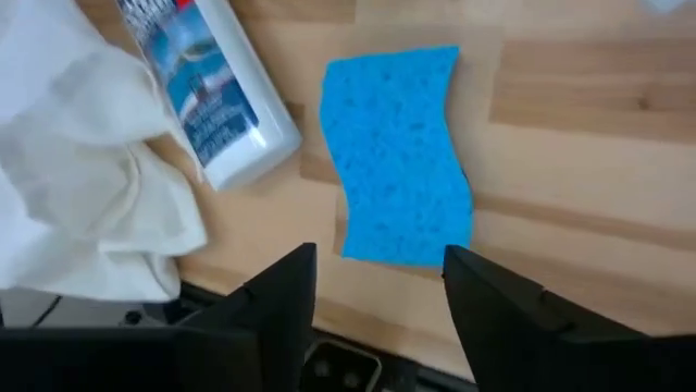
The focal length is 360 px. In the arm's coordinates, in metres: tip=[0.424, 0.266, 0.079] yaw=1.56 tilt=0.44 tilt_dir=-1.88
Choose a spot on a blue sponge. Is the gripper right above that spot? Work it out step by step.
Blue sponge: pixel (401, 152)
Where the gripper would land: (431, 203)
Gap right in the image ≈ -0.015 m
Gap up in the image ≈ 0.024 m
Image right, in the arm's axes = (cos(yaw), sin(yaw)) = (cos(1.56), sin(1.56)) = (0.011, 1.000)
Image up, in the arm's axes = (-sin(yaw), cos(yaw)) = (-1.000, 0.011)
Move = gap right × image right + gap up × image up = -0.015 × (0.011, 1.000) + 0.024 × (-1.000, 0.011) = (-0.024, -0.015) m
New position = tip + move = (0.424, 0.266) + (-0.024, -0.015) = (0.400, 0.251) m
Length of the move = √((-0.024)² + (-0.015)²) = 0.028 m
Lined up (within 0.02 m)? 0.028 ≥ 0.02, so no
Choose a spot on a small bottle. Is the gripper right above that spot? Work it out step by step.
Small bottle: pixel (209, 93)
Where the gripper would land: (431, 203)
Gap right in the image ≈ -0.114 m
Gap up in the image ≈ 0.053 m
Image right, in the arm's axes = (cos(yaw), sin(yaw)) = (cos(1.56), sin(1.56)) = (0.011, 1.000)
Image up, in the arm's axes = (-sin(yaw), cos(yaw)) = (-1.000, 0.011)
Move = gap right × image right + gap up × image up = -0.114 × (0.011, 1.000) + 0.053 × (-1.000, 0.011) = (-0.054, -0.113) m
New position = tip + move = (0.424, 0.266) + (-0.054, -0.113) = (0.370, 0.153) m
Length of the move = √((-0.054)² + (-0.113)²) = 0.125 m
Lined up (within 0.02 m)? 0.125 ≥ 0.02, so no
